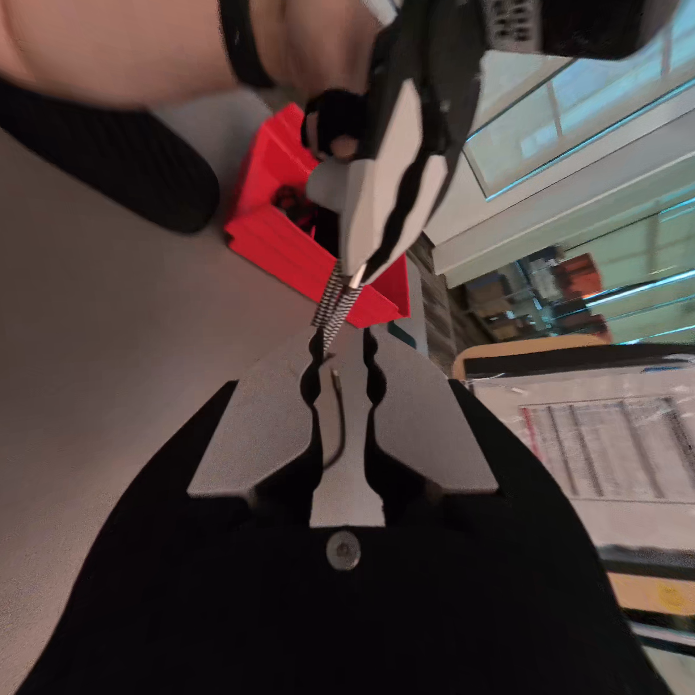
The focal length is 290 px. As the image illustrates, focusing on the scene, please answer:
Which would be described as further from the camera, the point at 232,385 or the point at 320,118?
the point at 320,118

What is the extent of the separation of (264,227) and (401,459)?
32.7 cm

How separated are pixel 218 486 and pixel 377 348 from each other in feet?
0.226

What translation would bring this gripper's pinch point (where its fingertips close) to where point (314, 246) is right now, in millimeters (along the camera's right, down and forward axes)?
(-38, -114, 204)

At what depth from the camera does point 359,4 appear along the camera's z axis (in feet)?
0.527

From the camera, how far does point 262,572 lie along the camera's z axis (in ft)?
0.156

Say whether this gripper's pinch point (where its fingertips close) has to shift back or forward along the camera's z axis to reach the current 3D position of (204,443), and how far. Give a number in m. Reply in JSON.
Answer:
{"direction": "back", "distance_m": 0.071}

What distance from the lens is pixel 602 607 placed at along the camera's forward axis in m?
0.047

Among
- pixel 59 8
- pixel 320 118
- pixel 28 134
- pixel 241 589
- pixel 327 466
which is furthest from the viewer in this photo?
pixel 327 466

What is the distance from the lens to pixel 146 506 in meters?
0.061

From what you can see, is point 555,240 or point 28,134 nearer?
point 28,134

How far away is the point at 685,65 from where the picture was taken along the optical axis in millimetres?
2176

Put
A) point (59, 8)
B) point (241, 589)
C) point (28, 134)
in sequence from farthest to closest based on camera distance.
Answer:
point (28, 134), point (59, 8), point (241, 589)

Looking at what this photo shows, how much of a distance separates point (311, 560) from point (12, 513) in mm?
261

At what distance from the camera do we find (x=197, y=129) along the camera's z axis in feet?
1.296

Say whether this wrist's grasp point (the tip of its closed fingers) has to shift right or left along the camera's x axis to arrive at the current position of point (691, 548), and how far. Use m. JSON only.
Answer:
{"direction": "right", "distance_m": 0.377}

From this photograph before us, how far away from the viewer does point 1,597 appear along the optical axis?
17.5cm

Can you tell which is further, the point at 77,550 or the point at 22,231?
the point at 22,231

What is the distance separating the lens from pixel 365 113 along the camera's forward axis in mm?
152

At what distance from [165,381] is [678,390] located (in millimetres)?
616

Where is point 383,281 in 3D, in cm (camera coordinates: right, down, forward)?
(7.0, -12.6, 55.8)

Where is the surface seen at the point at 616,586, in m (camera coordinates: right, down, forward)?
(0.304, 0.270, 0.330)

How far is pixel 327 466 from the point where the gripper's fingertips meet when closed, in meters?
0.301

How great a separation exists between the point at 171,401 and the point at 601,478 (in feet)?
1.692

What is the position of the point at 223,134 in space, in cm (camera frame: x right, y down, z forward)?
(-18.2, -31.4, 42.9)

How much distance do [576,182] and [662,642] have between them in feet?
14.425

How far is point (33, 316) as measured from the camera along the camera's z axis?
0.221 meters
